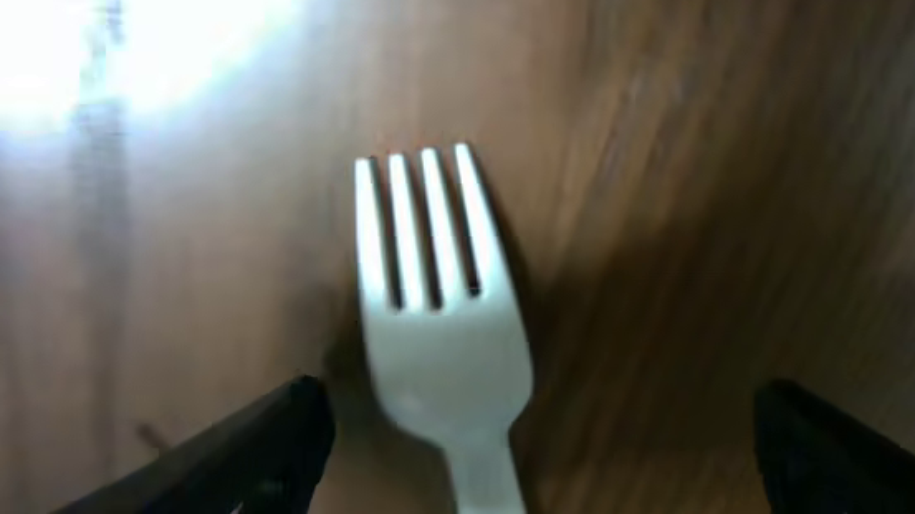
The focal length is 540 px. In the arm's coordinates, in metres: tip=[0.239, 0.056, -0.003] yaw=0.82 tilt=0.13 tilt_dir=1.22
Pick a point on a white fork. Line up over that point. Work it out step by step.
White fork: pixel (440, 339)
Going straight down, the gripper lands at: (525, 393)
Gap right in the image ≈ -0.014 m
Gap up in the image ≈ 0.013 m
Image right, in the arm's axes = (cos(yaw), sin(yaw)) = (cos(0.82), sin(0.82)) = (0.682, 0.731)
Image up, in the arm's axes = (-sin(yaw), cos(yaw)) = (-0.731, 0.682)
Move = gap right × image right + gap up × image up = -0.014 × (0.682, 0.731) + 0.013 × (-0.731, 0.682) = (-0.019, -0.001) m
New position = tip + move = (0.239, 0.056) + (-0.019, -0.001) = (0.220, 0.055) m
Length of the move = √((-0.019)² + (-0.001)²) = 0.019 m
Lined up before moving (within 0.02 m)? 0.019 < 0.02, so yes
